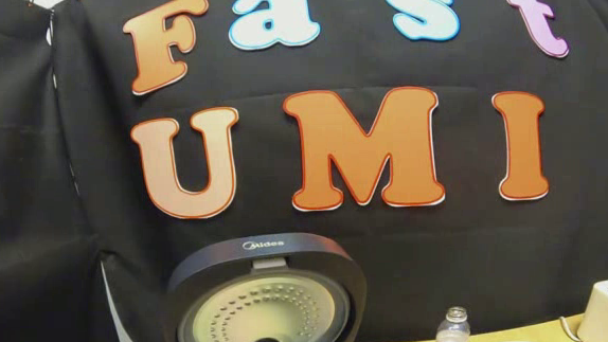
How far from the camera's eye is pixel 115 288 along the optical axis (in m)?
0.95

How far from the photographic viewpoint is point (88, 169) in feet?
3.05

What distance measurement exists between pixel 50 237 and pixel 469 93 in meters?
1.15

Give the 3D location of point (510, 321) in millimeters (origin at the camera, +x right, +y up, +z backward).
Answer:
(540, -385, -656)

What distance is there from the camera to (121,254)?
95.4 centimetres

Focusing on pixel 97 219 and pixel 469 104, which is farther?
pixel 97 219

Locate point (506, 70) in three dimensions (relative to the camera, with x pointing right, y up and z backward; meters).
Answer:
(0.494, 0.291, -0.678)

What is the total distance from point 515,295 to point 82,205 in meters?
1.29

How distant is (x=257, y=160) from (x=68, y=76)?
2.506ft

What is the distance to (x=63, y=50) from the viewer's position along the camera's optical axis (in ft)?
2.96

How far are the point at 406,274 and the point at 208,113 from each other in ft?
2.16

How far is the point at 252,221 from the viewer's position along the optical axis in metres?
0.81

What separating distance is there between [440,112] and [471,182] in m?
0.19

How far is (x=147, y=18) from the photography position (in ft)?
2.88

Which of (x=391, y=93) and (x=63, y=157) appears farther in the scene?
(x=63, y=157)

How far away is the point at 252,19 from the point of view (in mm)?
806

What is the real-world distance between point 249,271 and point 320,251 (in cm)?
6.9

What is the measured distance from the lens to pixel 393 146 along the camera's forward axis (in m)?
0.72

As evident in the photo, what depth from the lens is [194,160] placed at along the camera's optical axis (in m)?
0.85

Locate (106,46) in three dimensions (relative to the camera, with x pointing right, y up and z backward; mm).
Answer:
(-607, 495, -901)
